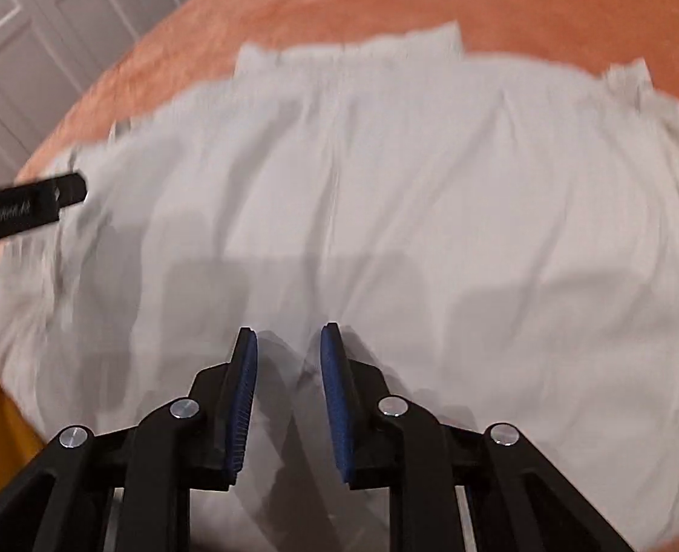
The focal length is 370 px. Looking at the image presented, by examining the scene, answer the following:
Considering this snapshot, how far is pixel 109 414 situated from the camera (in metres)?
0.126

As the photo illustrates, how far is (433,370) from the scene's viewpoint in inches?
4.88

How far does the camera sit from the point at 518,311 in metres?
0.125

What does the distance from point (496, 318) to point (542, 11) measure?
465mm

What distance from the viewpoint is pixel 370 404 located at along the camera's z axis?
8.7cm

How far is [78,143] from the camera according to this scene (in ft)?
1.354

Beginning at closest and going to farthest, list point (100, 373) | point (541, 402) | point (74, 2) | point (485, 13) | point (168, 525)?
point (168, 525) < point (541, 402) < point (100, 373) < point (485, 13) < point (74, 2)

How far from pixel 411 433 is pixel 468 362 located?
5.7 cm

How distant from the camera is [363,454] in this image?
72mm

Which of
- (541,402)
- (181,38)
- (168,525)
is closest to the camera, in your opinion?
(168,525)

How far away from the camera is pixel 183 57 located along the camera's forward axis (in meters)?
0.473

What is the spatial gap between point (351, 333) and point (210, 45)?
541mm

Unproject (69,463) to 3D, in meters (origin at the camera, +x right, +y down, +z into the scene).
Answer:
(-0.052, 0.040, 0.053)

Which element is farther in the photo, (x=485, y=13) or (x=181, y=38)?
(x=181, y=38)

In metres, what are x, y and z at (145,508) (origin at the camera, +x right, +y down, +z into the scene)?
(-0.031, 0.041, 0.048)

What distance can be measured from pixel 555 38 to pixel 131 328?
472mm

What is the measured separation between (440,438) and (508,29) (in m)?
0.436

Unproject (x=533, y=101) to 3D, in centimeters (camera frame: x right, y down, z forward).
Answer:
(11.3, -9.4, 17.3)

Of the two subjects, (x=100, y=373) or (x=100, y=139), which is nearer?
(x=100, y=373)

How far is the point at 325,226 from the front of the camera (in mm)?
154

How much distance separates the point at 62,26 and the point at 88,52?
0.561 feet

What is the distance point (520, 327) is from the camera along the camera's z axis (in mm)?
123

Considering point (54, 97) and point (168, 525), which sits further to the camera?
point (54, 97)
